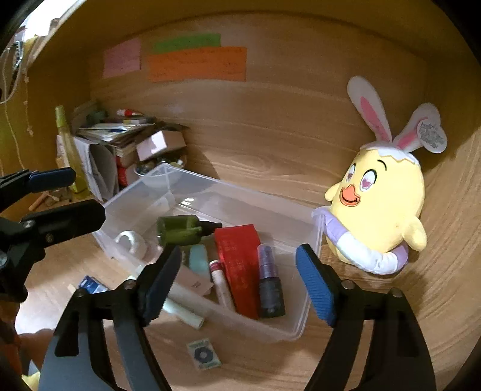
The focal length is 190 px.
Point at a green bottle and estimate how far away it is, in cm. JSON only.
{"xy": [184, 230], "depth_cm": 23.0}
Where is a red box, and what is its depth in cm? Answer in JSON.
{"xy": [237, 243], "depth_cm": 23.4}
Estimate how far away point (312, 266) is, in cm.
8.7
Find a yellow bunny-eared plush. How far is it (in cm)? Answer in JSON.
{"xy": [379, 212], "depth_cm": 16.5}
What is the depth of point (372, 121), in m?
0.203
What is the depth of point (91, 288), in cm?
16.7
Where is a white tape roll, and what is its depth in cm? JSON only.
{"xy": [131, 241], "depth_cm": 20.0}
